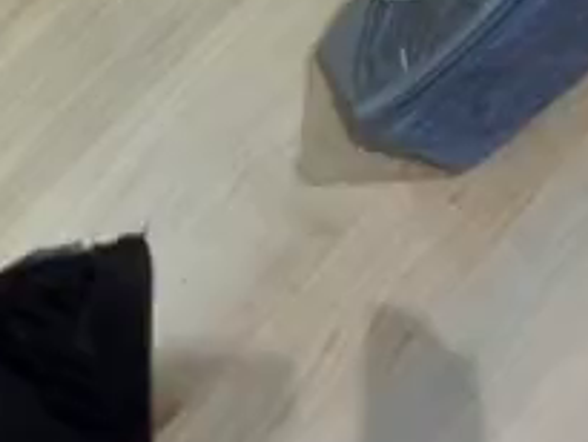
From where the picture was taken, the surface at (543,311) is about 41.1 centimetres away.
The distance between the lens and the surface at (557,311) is 41.2 centimetres.
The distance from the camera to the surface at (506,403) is 39.9 centimetres.
